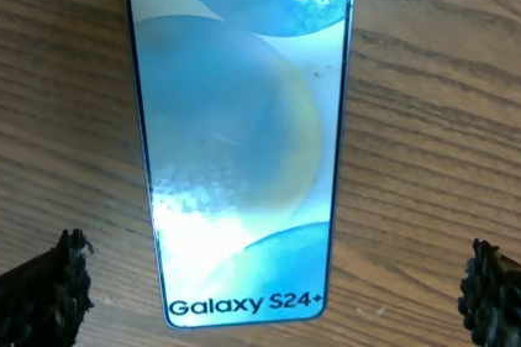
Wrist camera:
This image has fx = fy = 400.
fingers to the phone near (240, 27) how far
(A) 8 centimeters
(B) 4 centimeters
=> (A)
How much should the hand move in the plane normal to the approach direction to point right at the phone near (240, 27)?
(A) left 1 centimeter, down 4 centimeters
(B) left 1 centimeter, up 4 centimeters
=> (B)
